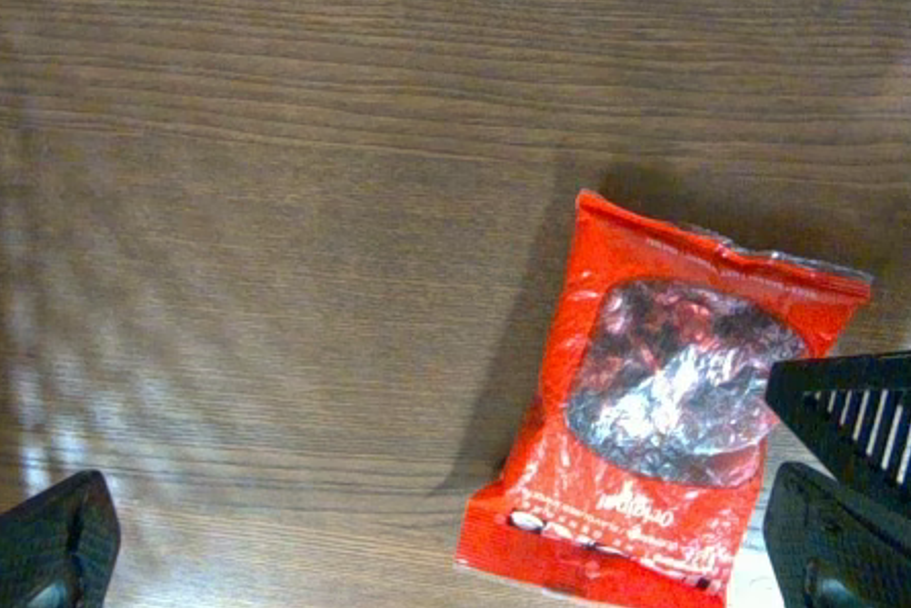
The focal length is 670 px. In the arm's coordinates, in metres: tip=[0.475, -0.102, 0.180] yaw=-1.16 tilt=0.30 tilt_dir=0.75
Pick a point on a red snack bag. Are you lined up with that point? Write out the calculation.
Red snack bag: at (611, 516)
Spot straight below the gripper: (491, 272)
Error right in the picture ~ 0.050 m
Error up in the picture ~ -0.091 m
Picture right, in the arm's axes = (cos(yaw), sin(yaw)) = (cos(-1.16), sin(-1.16)) = (0.399, -0.917)
Picture up, in the arm's axes = (-sin(yaw), cos(yaw)) = (0.917, 0.399)
Move = error right * picture right + error up * picture up = 0.050 * (0.399, -0.917) + (-0.091) * (0.917, 0.399) = (-0.063, -0.082) m
Goal = tip + move = (0.475, -0.102) + (-0.063, -0.082) = (0.412, -0.184) m
Length of the move = sqrt((-0.063)**2 + (-0.082)**2) = 0.103 m
Lined up (within 0.02 m)? 0.103 >= 0.02, so no
